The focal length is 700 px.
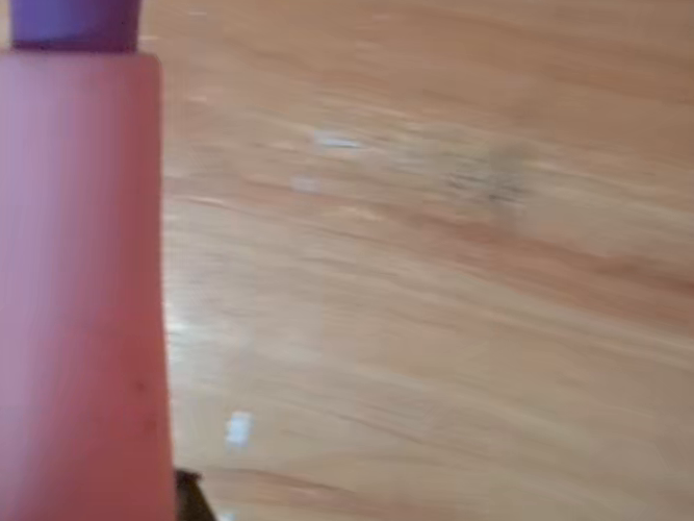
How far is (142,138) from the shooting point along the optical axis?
68 mm

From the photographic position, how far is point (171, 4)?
0.632 feet

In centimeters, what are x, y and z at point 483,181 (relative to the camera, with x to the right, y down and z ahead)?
(3.6, -2.3, 23.1)

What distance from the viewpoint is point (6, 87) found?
0.062 meters

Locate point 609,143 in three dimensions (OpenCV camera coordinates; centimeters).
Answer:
(6.7, -3.3, 23.2)

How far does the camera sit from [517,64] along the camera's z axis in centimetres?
21.9

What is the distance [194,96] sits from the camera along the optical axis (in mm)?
204

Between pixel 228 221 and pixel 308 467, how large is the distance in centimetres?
8.4

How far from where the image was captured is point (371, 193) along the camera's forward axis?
22.6cm

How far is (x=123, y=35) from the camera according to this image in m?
0.068

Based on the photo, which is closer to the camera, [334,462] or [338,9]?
[338,9]

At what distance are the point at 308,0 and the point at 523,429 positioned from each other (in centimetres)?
14.1

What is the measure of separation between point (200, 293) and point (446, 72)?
9.5 centimetres

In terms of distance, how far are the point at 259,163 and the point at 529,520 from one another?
5.45 inches

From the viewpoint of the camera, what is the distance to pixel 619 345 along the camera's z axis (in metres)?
0.257

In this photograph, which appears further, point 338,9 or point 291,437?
point 291,437

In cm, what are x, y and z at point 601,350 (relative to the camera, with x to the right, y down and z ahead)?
(6.7, 2.1, 25.7)

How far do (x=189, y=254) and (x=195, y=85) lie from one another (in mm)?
51

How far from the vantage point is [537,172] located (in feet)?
0.762

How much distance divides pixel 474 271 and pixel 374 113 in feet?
0.178
